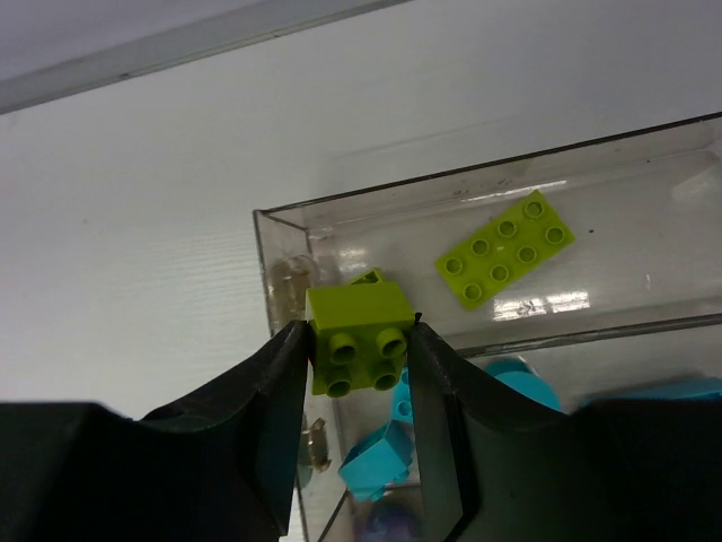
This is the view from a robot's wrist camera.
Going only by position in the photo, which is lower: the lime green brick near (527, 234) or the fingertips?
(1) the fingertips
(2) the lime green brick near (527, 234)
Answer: (1) the fingertips
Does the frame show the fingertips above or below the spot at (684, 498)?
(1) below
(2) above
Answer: (2) above
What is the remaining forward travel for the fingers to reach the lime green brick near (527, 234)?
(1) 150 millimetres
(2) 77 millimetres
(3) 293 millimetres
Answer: (2) 77 millimetres
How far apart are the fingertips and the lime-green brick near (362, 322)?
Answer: 19 millimetres.
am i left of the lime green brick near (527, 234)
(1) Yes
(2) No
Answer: (1) Yes
